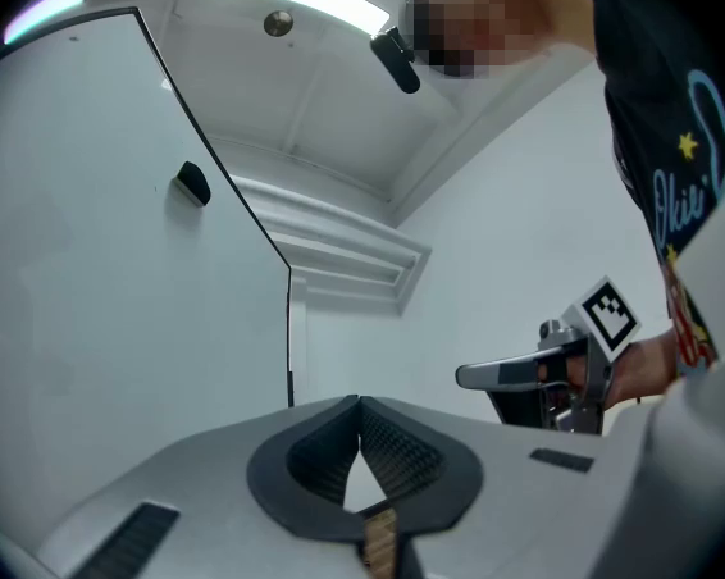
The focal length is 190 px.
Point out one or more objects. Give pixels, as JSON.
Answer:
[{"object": "whiteboard", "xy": [101, 254]}]

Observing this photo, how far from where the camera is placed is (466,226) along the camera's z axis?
1.35m

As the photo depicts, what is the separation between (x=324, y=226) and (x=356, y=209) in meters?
0.87

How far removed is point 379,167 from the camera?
2.16 meters

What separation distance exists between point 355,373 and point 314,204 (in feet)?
3.91

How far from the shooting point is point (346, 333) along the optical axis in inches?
57.67

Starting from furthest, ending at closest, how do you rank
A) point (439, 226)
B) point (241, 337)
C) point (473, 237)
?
point (439, 226)
point (473, 237)
point (241, 337)

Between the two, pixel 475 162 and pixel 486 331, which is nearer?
pixel 486 331

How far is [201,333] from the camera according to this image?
382mm

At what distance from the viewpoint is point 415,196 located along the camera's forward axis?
196.0 cm

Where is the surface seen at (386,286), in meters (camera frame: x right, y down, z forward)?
(0.237, -0.033, 1.924)

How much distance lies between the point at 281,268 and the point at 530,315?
1.39m

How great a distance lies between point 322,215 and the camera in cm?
114.3

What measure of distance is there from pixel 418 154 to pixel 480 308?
1.88 m

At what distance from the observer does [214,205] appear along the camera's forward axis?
46.7 cm

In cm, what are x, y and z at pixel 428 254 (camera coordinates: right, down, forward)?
(58.2, -31.5, 165.9)

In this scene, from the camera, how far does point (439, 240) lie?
61.79 inches
